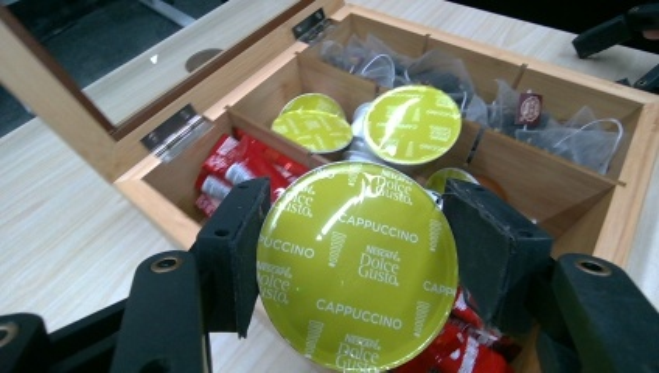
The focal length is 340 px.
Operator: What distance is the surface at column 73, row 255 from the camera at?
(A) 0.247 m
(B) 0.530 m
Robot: (A)
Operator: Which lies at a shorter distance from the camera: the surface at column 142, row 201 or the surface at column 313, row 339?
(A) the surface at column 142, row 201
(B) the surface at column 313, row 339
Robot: (B)
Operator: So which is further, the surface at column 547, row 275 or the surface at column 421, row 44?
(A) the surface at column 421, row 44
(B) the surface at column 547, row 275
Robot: (A)
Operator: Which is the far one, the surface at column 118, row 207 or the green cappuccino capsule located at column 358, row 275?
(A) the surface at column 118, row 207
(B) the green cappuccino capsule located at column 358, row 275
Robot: (A)
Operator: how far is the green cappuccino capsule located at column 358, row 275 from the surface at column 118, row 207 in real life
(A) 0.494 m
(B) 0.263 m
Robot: (B)
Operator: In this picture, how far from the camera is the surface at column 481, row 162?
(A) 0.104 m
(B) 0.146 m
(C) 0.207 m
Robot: (C)
